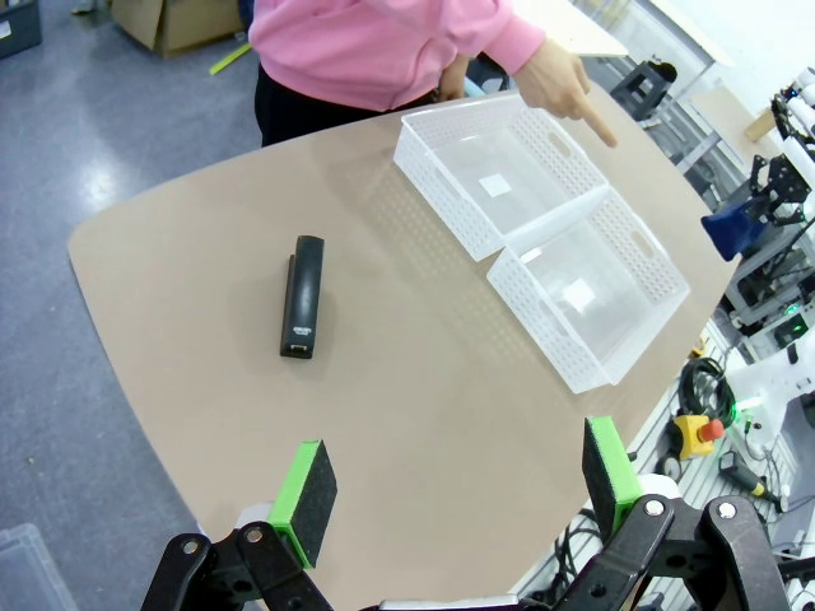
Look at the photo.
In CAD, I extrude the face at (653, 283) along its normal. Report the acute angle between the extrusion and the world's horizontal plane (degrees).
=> 7
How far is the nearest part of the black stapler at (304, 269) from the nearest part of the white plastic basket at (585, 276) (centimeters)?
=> 18.7
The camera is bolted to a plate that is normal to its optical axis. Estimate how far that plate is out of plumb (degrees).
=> 56
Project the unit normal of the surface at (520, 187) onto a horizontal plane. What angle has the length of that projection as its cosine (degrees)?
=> 89
